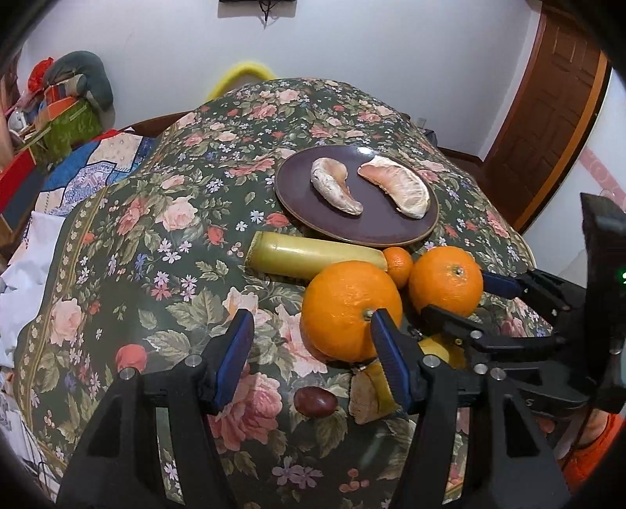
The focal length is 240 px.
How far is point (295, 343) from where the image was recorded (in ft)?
0.521

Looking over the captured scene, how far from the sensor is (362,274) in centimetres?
14.1

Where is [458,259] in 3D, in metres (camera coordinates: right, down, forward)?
(0.109, 0.005, 0.159)

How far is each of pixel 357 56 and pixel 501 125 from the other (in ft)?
4.867

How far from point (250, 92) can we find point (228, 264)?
1.692 ft

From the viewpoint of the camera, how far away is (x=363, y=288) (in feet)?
0.446

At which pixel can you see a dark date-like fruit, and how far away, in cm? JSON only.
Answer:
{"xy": [315, 399], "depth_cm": 12.5}

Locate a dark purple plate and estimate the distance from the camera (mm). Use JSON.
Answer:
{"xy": [415, 231], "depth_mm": 234}

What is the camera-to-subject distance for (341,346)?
132mm

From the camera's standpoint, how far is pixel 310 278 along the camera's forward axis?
18.7cm

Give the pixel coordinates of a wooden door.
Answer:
(548, 118)

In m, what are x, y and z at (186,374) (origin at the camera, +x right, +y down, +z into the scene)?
(-0.041, 0.039, 0.063)

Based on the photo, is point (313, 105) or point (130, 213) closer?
point (130, 213)

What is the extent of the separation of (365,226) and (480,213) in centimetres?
23.3

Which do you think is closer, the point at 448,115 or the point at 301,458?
the point at 301,458

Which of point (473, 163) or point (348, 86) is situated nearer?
point (348, 86)

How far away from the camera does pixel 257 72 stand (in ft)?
3.443

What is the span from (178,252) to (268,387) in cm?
13.5

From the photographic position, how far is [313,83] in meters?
0.535

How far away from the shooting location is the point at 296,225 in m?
0.232
